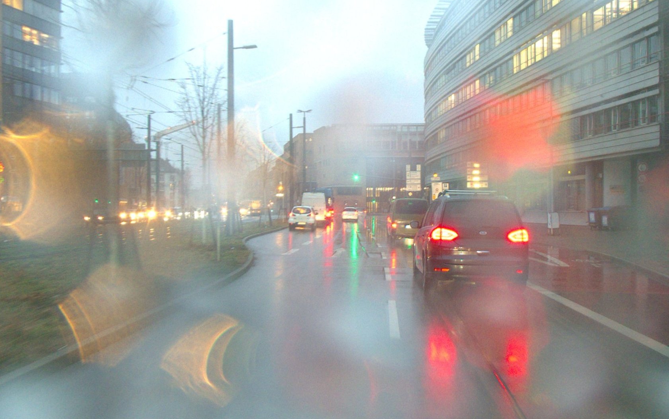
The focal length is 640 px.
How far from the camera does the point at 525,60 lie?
54.1m

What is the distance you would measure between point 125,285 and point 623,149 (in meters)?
34.9

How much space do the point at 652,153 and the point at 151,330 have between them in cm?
3652

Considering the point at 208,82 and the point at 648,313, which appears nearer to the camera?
the point at 208,82

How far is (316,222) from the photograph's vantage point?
42.3m

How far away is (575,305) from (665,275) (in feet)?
20.9

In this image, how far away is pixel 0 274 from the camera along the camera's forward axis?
13756 mm

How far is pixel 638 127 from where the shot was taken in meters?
37.2

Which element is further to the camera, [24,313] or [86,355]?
[24,313]

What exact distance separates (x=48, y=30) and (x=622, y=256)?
17.3 meters

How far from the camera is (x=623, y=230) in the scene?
38026mm

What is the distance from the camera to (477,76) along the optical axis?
55.2m

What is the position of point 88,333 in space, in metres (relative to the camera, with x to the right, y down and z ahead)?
(-2.64, 1.27, 6.90)

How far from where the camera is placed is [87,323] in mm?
7453

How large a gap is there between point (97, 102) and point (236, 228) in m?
20.1

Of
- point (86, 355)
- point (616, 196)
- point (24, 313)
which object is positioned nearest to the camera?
point (86, 355)

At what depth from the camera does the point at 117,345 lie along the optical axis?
6.80m

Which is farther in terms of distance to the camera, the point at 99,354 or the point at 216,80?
the point at 216,80

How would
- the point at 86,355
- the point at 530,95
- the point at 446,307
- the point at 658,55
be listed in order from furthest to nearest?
the point at 530,95 > the point at 658,55 > the point at 446,307 > the point at 86,355

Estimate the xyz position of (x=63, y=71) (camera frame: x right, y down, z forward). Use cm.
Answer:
(-419, -203, 987)

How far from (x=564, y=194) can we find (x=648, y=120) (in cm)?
1792

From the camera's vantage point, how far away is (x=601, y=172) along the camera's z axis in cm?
4338

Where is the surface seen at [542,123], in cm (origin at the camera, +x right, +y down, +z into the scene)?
(1764, -690, 5443)
